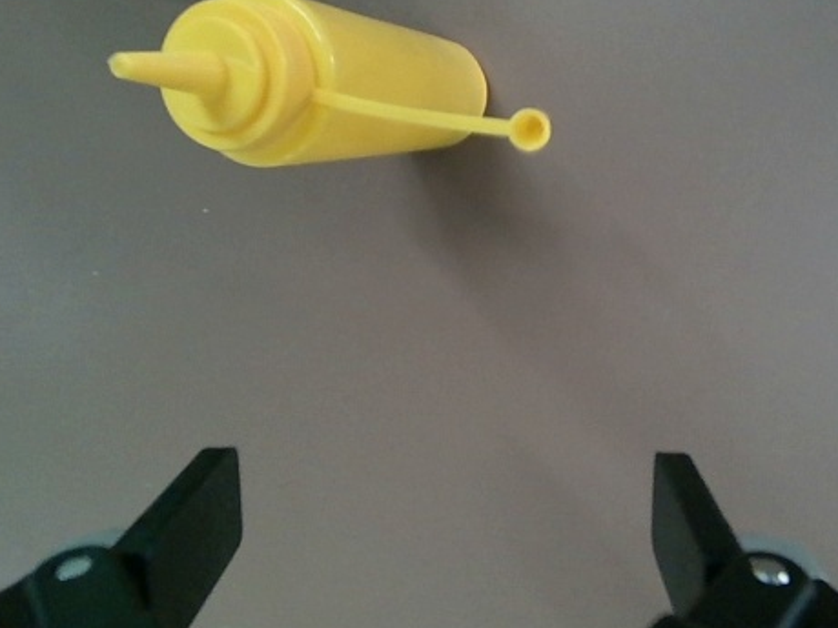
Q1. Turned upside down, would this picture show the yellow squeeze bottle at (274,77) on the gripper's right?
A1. Yes

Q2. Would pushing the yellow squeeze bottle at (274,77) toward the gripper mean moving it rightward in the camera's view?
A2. Yes

